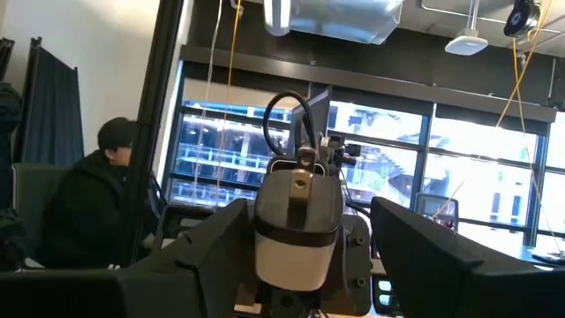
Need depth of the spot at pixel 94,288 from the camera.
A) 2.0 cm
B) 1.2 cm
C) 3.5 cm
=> C
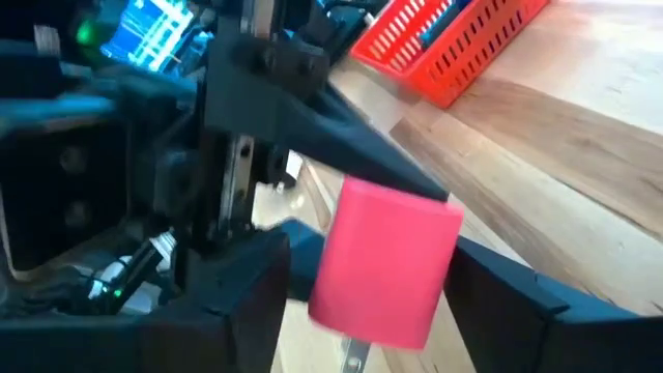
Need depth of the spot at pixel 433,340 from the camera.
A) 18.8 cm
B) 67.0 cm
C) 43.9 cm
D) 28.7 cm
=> A
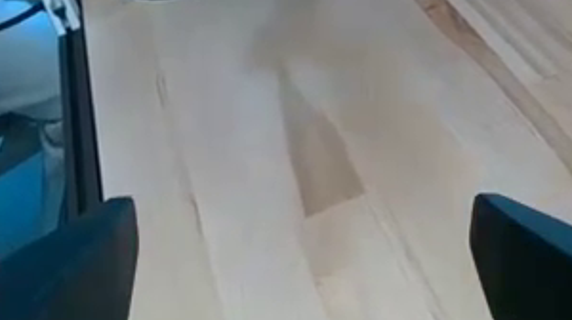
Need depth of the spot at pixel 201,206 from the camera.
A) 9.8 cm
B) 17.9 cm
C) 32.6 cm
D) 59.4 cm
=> C
